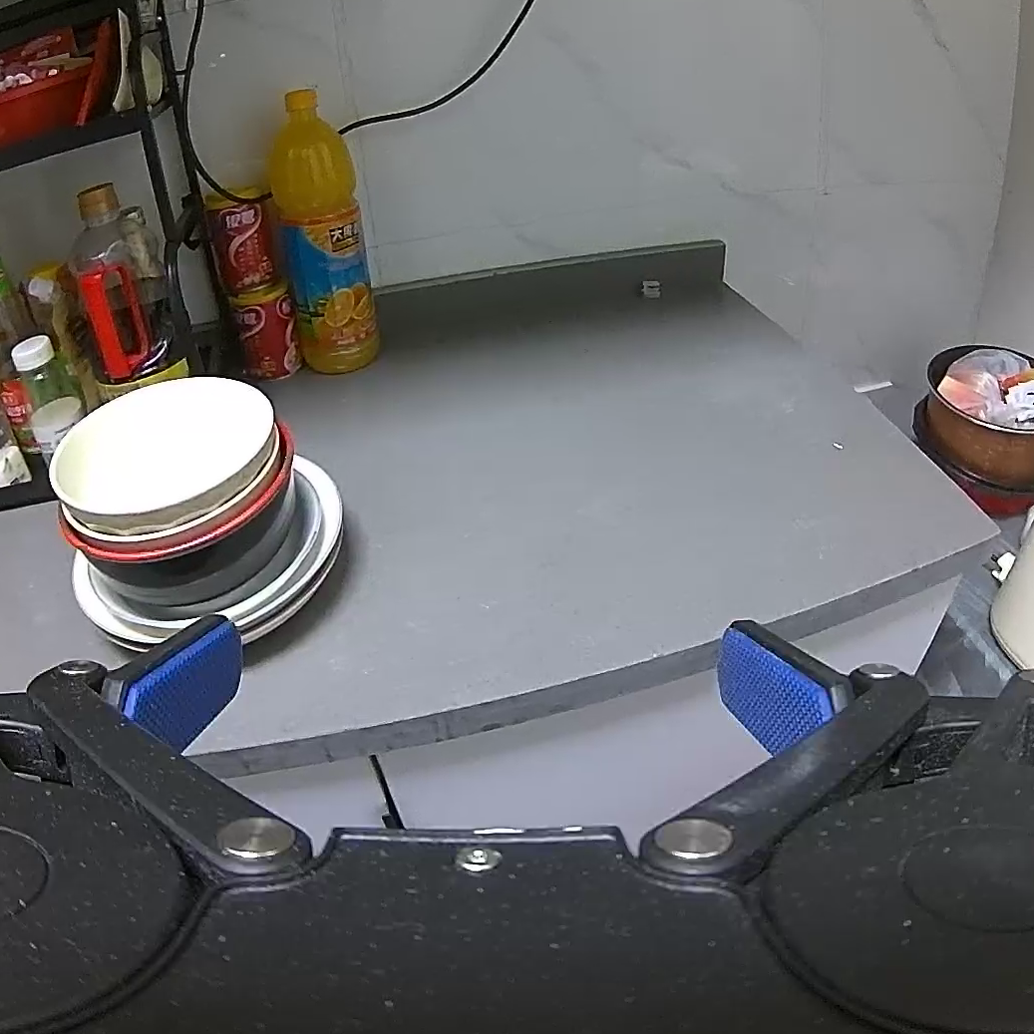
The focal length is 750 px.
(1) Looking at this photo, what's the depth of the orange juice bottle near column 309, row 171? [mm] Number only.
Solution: 639
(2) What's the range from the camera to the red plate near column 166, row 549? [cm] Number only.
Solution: 39.5
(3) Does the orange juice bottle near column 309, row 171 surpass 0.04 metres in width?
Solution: Yes
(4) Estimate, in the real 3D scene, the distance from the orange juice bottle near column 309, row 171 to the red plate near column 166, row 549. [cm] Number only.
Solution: 39.6
